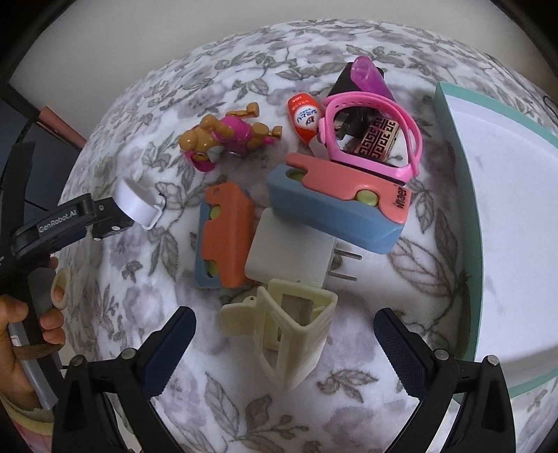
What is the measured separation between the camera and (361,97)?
94 mm

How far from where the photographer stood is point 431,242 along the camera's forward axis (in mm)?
111

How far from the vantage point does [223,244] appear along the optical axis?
12.5 centimetres

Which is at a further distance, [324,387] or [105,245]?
[105,245]

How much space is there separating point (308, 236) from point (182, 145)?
0.120 meters

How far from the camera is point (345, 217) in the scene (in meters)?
0.088

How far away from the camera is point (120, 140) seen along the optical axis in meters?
0.274

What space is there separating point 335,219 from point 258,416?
13.4 cm

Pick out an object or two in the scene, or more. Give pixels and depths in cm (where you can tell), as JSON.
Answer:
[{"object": "pink watch band", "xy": [373, 139]}, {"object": "larger blue-and-salmon case", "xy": [338, 209], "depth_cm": 8.9}, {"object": "white plug adapter", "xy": [289, 254], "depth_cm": 10.6}, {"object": "orange tube", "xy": [303, 115], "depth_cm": 13.7}, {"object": "orange-and-blue case", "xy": [223, 237], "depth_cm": 12.6}, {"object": "teal-rimmed white tray", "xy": [464, 209], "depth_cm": 9.7}]

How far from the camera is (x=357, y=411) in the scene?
0.316ft

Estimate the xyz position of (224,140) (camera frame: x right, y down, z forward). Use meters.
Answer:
(-0.043, -0.078, 0.141)

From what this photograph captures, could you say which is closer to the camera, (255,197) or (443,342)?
(443,342)

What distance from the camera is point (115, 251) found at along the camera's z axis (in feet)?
0.621

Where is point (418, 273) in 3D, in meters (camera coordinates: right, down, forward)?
(0.081, 0.017, 0.109)

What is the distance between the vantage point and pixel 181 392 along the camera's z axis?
0.128 metres

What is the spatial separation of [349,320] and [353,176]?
7.8 centimetres

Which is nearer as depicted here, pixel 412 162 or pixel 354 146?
pixel 412 162

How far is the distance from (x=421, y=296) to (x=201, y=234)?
0.143 metres
